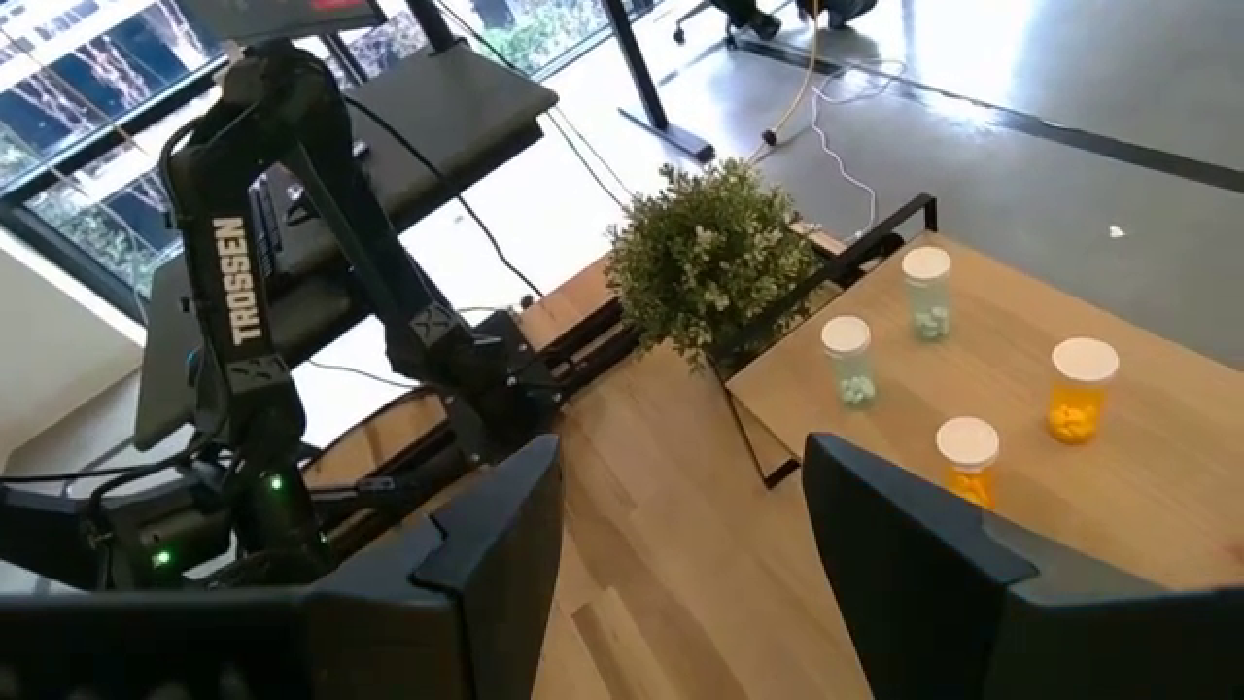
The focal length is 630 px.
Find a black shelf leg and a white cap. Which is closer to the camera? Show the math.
Black shelf leg: at (654, 119), depth ≈ 265.9 cm
White cap: at (968, 444), depth ≈ 29.4 cm
Compare the depths: 29.4 < 265.9
Answer: white cap
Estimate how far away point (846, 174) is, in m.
2.111
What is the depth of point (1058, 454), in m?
0.335
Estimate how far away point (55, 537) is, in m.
0.519
